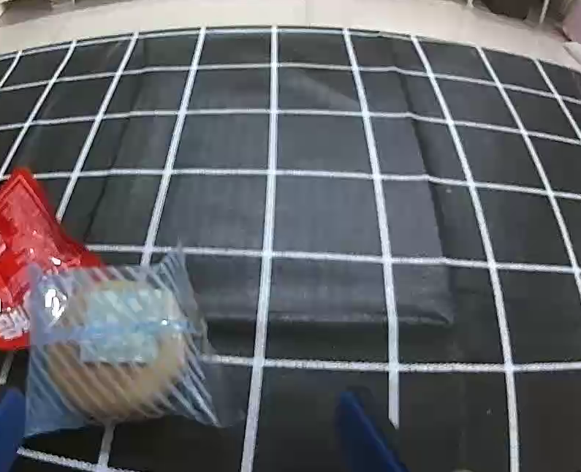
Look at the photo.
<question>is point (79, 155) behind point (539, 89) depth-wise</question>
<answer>No</answer>
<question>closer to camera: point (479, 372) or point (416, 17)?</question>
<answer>point (479, 372)</answer>
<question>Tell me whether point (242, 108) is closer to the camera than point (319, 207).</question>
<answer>No</answer>
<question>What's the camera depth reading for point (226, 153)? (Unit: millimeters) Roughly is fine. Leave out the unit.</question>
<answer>228</answer>
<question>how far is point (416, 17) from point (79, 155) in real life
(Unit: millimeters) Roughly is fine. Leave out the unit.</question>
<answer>1244</answer>
